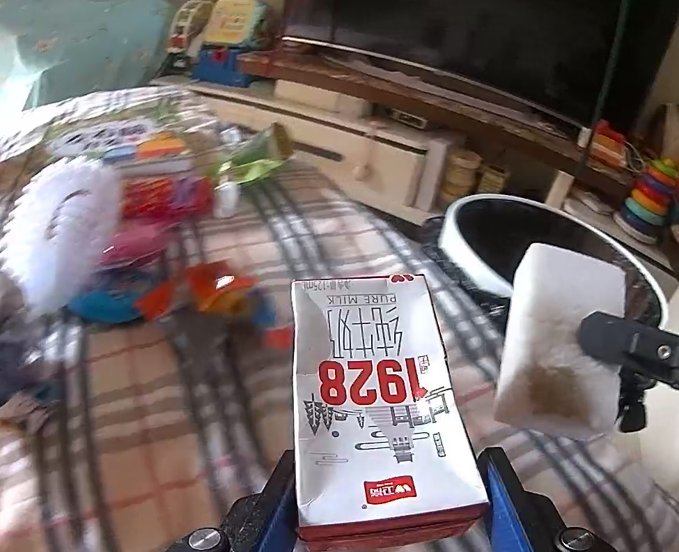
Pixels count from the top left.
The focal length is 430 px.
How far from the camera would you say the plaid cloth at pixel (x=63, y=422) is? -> Estimated at 15.5 cm.
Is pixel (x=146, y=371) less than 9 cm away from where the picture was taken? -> nope
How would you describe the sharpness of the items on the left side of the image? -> Noticeably blurred
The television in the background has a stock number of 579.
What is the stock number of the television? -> 579
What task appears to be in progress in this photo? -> Apparently tidying a cluttered surface
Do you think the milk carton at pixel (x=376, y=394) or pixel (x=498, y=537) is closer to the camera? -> Pixel (x=498, y=537) is the nearer one.
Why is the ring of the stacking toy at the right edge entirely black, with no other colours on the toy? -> It is not; the rings are multicoloured
